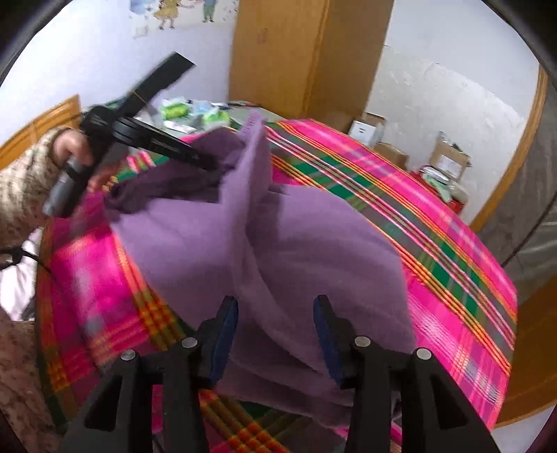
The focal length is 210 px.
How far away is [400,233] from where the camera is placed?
11.23 inches

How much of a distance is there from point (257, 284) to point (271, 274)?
0.061 feet

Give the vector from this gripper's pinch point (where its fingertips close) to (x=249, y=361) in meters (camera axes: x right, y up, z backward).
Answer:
(-0.020, -0.049, -0.009)

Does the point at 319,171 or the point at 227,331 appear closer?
the point at 227,331

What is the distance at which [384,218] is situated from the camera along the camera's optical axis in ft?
0.989

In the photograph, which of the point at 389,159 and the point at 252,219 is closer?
the point at 252,219

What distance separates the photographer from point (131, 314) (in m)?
0.161

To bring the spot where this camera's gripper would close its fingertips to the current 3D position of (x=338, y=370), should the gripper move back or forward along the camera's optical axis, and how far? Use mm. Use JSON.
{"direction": "back", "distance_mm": 63}

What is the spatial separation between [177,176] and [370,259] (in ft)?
0.820

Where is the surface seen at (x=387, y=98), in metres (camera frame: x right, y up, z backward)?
(0.688, 0.902, -0.957)

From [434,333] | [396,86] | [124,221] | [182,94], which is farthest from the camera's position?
[182,94]

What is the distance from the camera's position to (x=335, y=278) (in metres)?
0.182

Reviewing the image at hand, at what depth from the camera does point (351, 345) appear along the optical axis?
7.4 centimetres

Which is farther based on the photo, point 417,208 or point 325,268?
point 417,208

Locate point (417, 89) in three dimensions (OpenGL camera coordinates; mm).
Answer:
(805, 885, -766)

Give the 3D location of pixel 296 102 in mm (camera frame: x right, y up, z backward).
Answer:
(98, 704, -887)

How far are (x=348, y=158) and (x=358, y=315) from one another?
1.227 ft

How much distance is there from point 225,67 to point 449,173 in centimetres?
159.9

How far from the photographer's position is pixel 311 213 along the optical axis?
0.778 ft

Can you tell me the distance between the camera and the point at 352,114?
1091 mm

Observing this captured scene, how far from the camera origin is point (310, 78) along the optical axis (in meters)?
0.759

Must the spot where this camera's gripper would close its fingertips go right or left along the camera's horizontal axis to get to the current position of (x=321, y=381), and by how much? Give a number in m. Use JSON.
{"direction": "right", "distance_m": 0.031}

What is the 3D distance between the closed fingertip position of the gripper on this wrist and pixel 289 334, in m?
0.036

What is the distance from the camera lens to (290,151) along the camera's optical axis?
398mm

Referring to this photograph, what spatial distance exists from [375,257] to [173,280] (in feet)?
0.646

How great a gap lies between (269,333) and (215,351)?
0.079 m

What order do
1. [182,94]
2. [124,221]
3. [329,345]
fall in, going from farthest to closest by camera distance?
[182,94]
[124,221]
[329,345]
